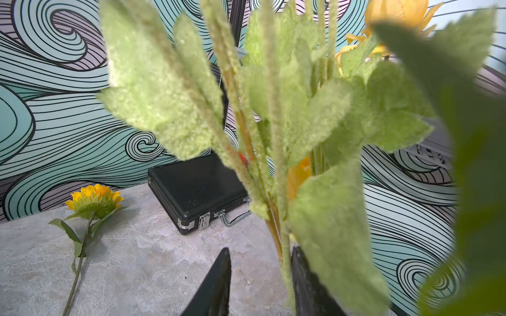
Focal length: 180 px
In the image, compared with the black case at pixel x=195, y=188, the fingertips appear lower.
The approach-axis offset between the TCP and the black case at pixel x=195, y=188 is 34cm.
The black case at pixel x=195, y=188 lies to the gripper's left.
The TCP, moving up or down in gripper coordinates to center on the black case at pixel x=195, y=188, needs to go 20cm down.
